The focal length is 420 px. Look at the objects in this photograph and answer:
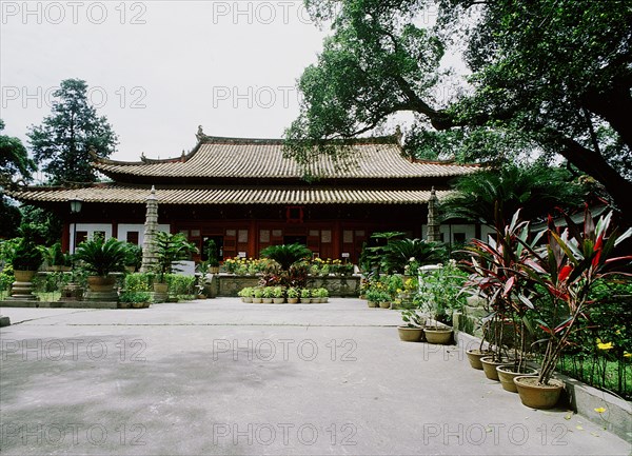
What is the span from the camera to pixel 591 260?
3.15 m

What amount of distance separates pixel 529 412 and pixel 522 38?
6.55 meters

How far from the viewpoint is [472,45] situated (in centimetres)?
1185

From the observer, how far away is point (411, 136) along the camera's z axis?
13.4 m

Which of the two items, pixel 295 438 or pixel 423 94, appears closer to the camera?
pixel 295 438

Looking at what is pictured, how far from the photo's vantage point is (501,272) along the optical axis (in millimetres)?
3961

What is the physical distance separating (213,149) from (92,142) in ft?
59.0

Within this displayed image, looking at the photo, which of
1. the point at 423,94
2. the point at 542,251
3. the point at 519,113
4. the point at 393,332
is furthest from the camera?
the point at 423,94

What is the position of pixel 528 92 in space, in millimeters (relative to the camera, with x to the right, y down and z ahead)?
(4222, -2703, 8391)

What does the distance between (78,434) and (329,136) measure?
37.8 feet

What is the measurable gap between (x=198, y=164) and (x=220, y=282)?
9403 mm

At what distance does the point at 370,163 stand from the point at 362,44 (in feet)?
39.5

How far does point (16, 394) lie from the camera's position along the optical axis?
349 cm

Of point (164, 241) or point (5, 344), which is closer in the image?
point (5, 344)

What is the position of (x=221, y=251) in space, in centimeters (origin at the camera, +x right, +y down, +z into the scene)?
(-459, 113, 2052)

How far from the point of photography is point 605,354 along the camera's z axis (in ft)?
11.9

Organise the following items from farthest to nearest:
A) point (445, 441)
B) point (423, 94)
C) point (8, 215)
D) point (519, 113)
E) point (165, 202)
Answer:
point (8, 215), point (165, 202), point (423, 94), point (519, 113), point (445, 441)

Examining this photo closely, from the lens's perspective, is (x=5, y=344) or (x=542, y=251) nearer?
(x=542, y=251)

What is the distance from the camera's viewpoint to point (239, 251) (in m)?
20.4

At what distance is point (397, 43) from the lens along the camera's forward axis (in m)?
11.4

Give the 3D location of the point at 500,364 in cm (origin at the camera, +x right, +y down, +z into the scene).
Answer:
(175, 130, 400)

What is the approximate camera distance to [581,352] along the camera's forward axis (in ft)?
14.8

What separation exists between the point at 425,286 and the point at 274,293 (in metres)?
6.93
